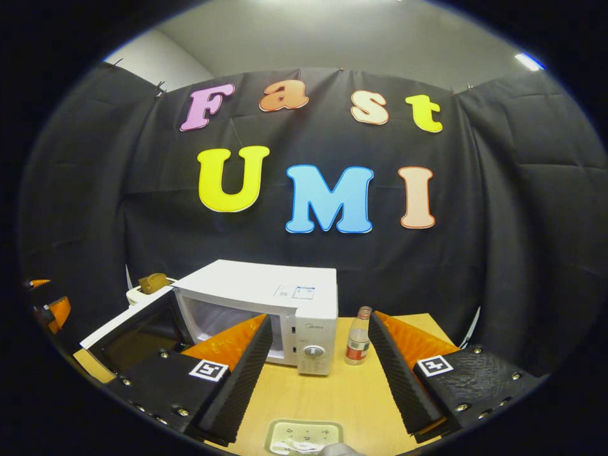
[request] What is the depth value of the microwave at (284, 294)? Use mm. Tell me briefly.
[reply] 411 millimetres from the camera.
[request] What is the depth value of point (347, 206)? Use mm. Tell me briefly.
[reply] 777 millimetres from the camera.
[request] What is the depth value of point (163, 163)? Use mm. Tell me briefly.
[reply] 765 millimetres from the camera.
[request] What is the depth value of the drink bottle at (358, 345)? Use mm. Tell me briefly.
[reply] 396 millimetres from the camera.
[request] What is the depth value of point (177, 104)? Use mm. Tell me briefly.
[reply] 747 millimetres from the camera.
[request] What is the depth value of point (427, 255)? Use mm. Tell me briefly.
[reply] 753 millimetres from the camera.
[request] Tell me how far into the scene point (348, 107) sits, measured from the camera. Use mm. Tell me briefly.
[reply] 741 millimetres.
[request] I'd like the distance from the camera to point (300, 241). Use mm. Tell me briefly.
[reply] Roughly 795 millimetres.
